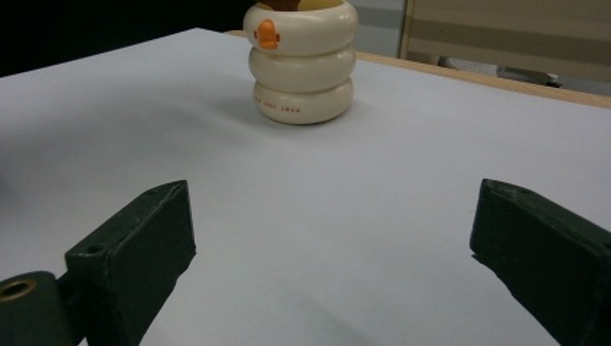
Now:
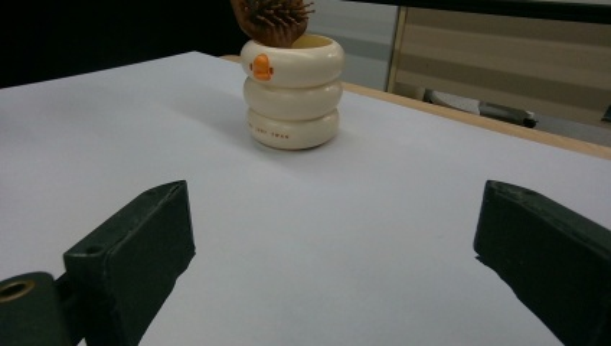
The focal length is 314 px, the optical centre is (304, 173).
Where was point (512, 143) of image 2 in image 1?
[544, 106]
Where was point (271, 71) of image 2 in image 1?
[278, 38]
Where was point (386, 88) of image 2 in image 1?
[399, 56]
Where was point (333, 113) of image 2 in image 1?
[347, 82]
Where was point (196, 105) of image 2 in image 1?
[201, 83]
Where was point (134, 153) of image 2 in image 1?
[139, 136]
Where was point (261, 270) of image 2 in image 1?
[277, 255]
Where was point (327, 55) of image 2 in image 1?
[339, 17]
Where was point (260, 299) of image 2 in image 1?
[277, 286]
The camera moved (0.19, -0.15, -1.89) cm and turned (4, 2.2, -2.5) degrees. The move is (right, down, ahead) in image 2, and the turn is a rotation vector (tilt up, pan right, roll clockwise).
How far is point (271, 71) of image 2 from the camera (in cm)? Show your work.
Match in image 1: (278, 38)
Lens distortion: small
With the camera's turn undone = (278, 38) rotated by (-4, -2.2, 2.5) degrees = (272, 62)
Disparity in y = 62 - 71 = -9 px, too small to triangulate
Depth by eye ≈ 27.3 cm
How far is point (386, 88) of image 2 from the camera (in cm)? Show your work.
Match in image 1: (399, 56)
Lens distortion: small
With the camera's turn undone = (399, 56) rotated by (-4, -2.2, 2.5) degrees = (388, 85)
Disparity in y = 85 - 88 = -3 px, too small to triangulate
Depth by eye ≈ 152.3 cm
